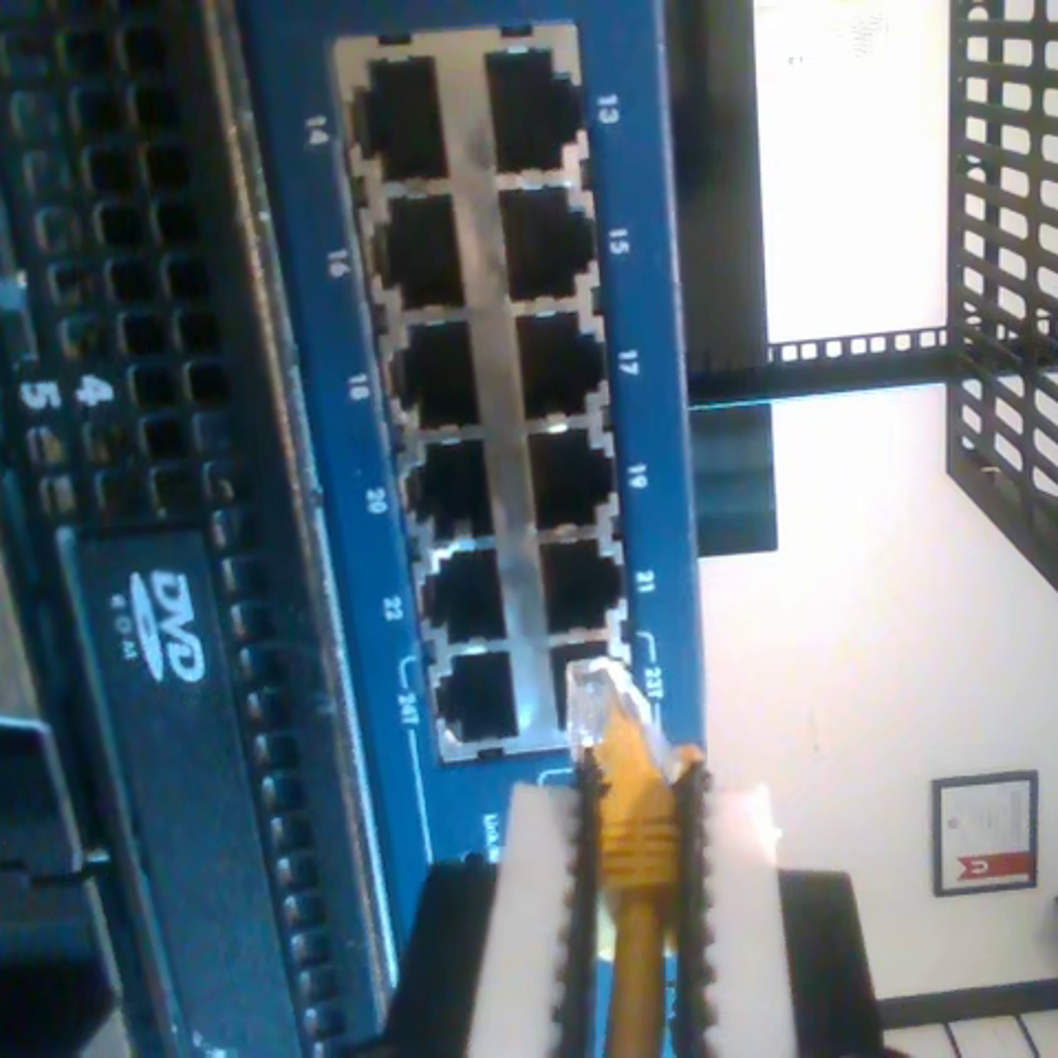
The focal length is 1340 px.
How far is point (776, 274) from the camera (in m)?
2.512
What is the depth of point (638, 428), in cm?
16.1
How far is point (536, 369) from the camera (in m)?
0.158
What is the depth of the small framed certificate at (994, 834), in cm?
386.5
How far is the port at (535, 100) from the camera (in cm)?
13.5
